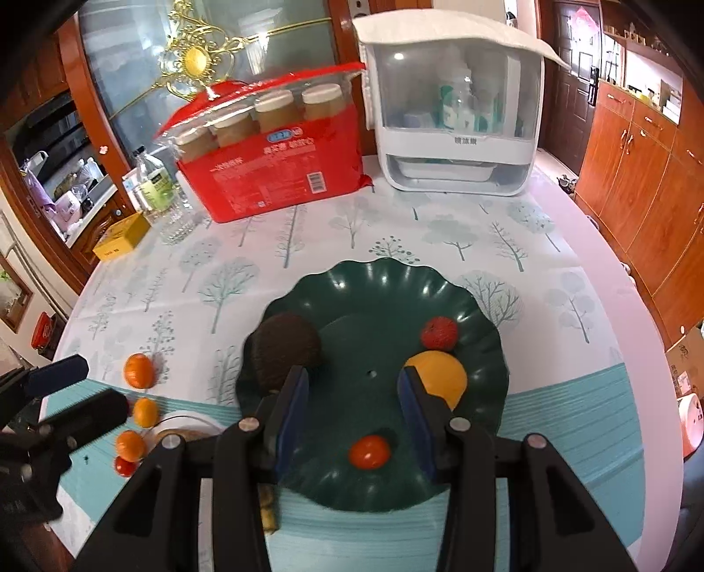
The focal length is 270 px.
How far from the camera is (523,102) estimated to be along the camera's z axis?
0.242 metres

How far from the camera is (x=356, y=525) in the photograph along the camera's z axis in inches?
6.42

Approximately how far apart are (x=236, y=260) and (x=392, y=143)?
283 mm

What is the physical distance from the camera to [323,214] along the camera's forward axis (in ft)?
1.317

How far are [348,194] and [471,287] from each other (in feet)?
0.860

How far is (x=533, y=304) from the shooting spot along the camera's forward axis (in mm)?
255

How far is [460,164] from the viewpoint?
0.351 m

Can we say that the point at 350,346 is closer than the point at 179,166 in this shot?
Yes

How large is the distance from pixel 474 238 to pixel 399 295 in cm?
14.8

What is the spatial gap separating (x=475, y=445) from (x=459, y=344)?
0.174 metres

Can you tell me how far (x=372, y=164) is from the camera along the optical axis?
1.588 ft

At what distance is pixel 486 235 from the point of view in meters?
0.328

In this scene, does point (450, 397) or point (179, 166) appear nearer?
point (450, 397)

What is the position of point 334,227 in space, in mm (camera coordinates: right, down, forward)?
(-27, -109, 377)

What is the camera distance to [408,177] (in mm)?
398

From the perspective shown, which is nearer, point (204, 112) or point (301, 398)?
point (301, 398)

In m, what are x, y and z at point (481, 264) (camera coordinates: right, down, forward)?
(0.156, -0.047, 0.299)

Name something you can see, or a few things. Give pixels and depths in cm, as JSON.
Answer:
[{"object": "brown rough ball", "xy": [286, 348], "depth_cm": 20.9}, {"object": "red lychee", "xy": [439, 334], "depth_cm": 22.3}, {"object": "small tomato", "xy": [370, 451], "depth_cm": 17.6}, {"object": "dark green scalloped plate", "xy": [374, 273], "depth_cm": 28.5}]
